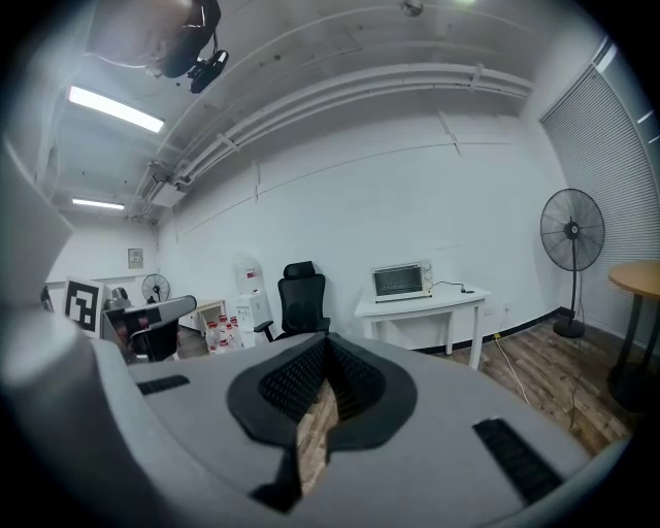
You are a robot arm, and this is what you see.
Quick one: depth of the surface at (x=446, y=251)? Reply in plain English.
Somewhere near 1.24 m.

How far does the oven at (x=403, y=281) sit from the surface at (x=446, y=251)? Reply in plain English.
About 0.69 m, straight-line.

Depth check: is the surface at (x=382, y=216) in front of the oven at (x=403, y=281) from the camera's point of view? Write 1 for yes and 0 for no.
0

